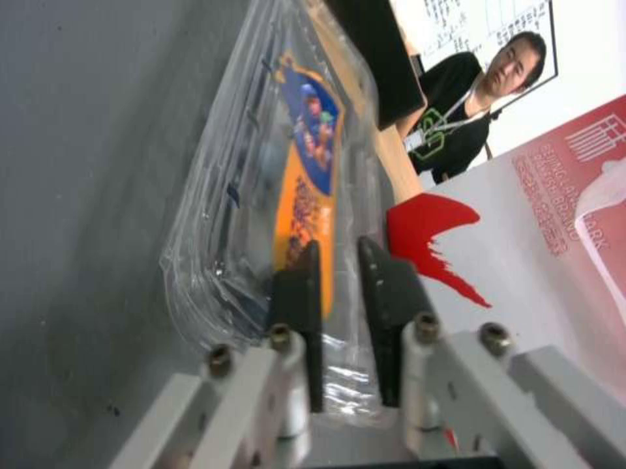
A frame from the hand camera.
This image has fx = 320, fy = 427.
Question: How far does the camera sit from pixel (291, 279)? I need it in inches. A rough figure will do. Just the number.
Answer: 5

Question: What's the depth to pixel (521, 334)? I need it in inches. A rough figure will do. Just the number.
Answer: 10

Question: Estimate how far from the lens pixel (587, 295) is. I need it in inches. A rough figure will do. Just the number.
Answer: 9

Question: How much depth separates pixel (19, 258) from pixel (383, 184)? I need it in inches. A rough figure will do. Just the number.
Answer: 14

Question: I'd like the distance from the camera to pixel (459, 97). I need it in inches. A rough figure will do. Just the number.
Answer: 67

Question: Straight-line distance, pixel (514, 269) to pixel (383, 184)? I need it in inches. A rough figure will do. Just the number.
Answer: 7

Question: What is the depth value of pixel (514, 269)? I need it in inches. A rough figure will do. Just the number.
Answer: 11

